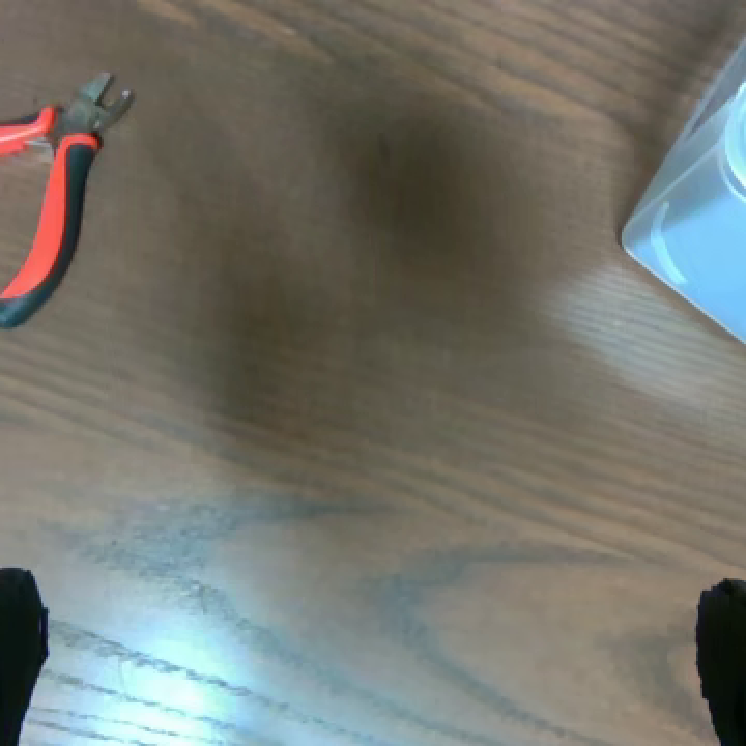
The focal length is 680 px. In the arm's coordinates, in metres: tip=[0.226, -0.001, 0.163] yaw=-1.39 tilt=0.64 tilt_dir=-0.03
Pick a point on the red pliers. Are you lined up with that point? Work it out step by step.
Red pliers: pixel (67, 125)
Where the gripper would land, going straight down: (304, 532)
Offset right in the picture ≈ -0.101 m
Offset up in the picture ≈ 0.162 m
Picture right, in the arm's axes = (cos(yaw), sin(yaw)) = (cos(-1.39), sin(-1.39)) = (0.180, -0.984)
Picture up, in the arm's axes = (-sin(yaw), cos(yaw)) = (0.984, 0.180)
Move = offset right × picture right + offset up × picture up = -0.101 × (0.180, -0.984) + 0.162 × (0.984, 0.180) = (0.141, 0.129) m
Target = tip + move = (0.226, -0.001) + (0.141, 0.129) = (0.367, 0.128) m
Distance to move = √(0.141² + 0.129²) = 0.191 m
Lined up (within 0.02 m)? 0.191 ≥ 0.02, so no
